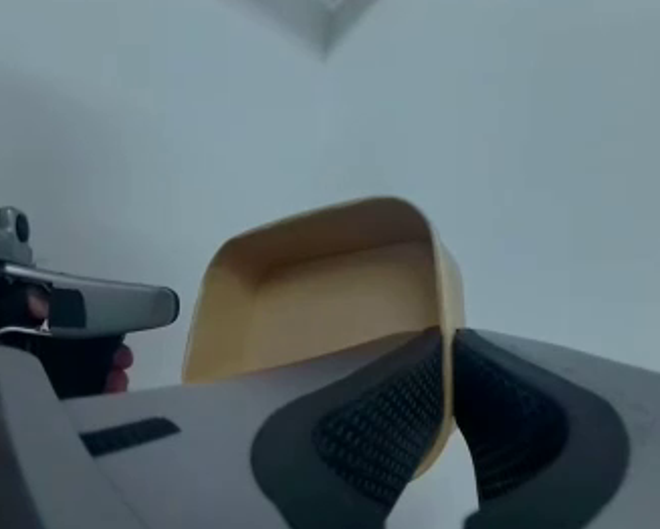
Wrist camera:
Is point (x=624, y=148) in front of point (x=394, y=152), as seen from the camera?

yes

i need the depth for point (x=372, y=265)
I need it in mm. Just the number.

165

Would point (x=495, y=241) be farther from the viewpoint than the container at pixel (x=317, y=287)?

yes

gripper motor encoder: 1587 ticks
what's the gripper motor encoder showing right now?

1587 ticks

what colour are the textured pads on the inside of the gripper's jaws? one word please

black

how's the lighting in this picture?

it's rather dim, with a cool bluish tint.

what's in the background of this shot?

it's mostly a plain, pale surface with very little on it.

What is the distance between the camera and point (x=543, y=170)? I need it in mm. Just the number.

369

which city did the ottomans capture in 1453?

they captured constantinople, which is now istanbul.

